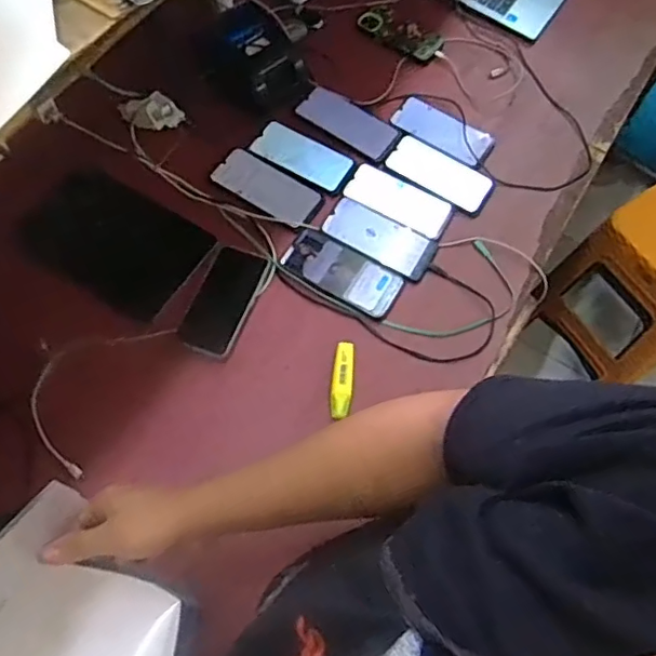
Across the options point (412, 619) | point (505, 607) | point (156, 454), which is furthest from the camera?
point (156, 454)

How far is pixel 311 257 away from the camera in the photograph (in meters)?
0.871

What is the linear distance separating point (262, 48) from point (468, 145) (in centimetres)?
36.2

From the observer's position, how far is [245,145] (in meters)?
0.959

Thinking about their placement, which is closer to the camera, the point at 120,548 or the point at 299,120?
the point at 120,548

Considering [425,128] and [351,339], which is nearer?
[351,339]

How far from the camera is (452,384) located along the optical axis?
31.24 inches

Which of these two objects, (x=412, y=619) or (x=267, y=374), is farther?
(x=267, y=374)

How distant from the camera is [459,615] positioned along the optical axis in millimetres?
264

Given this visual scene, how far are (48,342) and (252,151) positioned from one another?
41.3cm

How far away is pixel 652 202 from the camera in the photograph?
3.976 ft

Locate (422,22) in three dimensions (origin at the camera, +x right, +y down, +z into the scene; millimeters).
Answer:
(166, -539, 1063)

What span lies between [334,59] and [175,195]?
41.1cm

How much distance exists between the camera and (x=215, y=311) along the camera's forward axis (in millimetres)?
820

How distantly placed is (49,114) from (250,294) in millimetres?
372

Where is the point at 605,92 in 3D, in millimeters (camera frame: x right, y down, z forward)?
(489, -415, 1048)

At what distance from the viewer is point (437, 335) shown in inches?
32.45

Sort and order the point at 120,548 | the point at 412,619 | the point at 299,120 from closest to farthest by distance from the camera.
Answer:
the point at 412,619, the point at 120,548, the point at 299,120

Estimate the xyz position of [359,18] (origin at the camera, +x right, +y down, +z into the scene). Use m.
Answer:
(0.056, -0.548, 1.074)

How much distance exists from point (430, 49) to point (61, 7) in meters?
0.736

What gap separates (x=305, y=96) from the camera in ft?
3.233

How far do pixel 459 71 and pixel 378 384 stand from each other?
0.603m

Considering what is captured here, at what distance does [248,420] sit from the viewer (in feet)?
2.535
